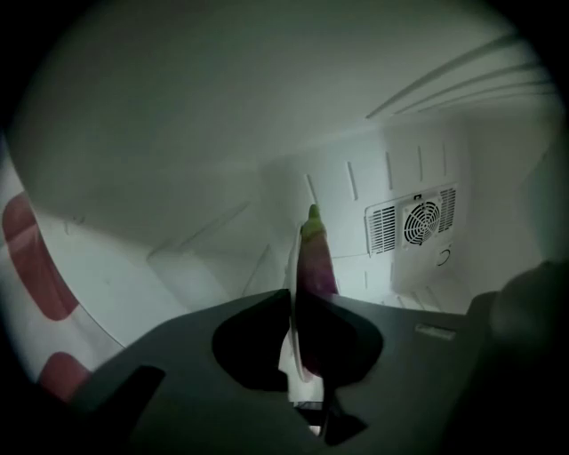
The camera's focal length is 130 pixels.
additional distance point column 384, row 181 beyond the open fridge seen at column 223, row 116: 25 millimetres
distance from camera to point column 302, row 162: 181 millimetres
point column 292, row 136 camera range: 163 millimetres
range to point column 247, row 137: 166 millimetres
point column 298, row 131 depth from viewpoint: 160 millimetres
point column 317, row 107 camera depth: 142 millimetres
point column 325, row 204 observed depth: 205 millimetres
